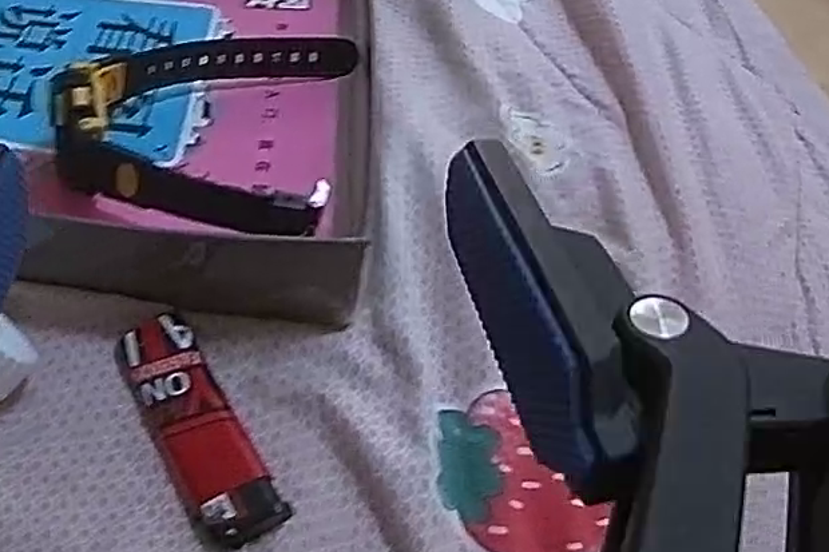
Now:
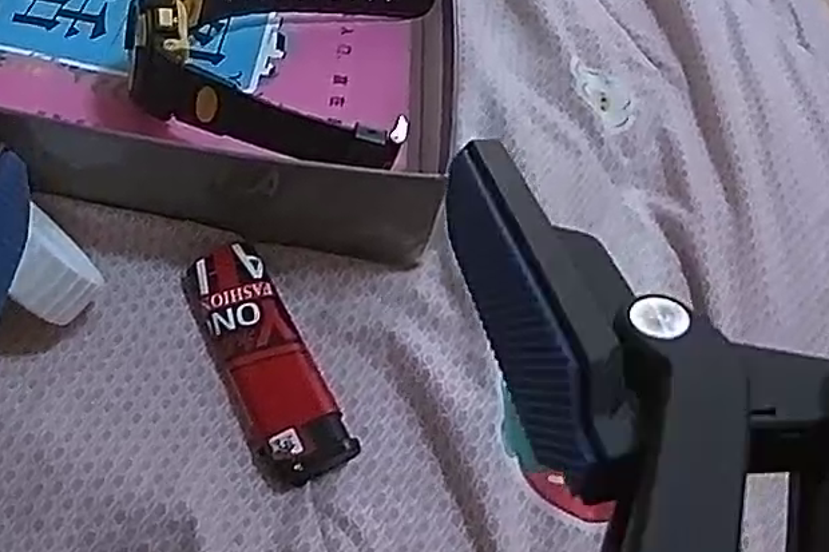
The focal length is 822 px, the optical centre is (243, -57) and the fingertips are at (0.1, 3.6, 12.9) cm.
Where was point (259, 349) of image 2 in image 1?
[190, 418]
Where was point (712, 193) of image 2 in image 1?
[653, 229]
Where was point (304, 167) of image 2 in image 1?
[227, 238]
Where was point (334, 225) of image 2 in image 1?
[262, 291]
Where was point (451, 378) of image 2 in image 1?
[384, 437]
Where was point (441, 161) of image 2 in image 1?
[361, 222]
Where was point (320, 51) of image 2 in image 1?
[246, 117]
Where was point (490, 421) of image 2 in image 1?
[423, 476]
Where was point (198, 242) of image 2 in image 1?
[128, 315]
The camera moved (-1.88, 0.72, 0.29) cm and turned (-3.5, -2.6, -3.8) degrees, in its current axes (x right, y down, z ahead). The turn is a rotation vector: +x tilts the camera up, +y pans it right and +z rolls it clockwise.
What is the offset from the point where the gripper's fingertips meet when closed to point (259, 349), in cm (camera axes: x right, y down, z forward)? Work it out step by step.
Match in image 1: (190, 418)
Lens distortion: too large to triangulate
Depth ≈ 21.1 cm
Right of the camera ≈ 0.5 cm
Down from the camera ≈ 11.4 cm
Offset = (right, down, depth) − fingertips = (0.5, 11.4, 21.1) − (0.1, 3.6, 12.9) = (0.4, 7.8, 8.2) cm
Between the fingers? no
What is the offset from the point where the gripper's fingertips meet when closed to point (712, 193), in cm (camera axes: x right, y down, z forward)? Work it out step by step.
Match in image 1: (653, 229)
Lens distortion: too large to triangulate
Depth ≈ 27.0 cm
Right of the camera ≈ 18.1 cm
Down from the camera ≈ 9.7 cm
Offset = (right, down, depth) − fingertips = (18.1, 9.7, 27.0) − (0.1, 3.6, 12.9) = (18.0, 6.1, 14.1) cm
Between the fingers? no
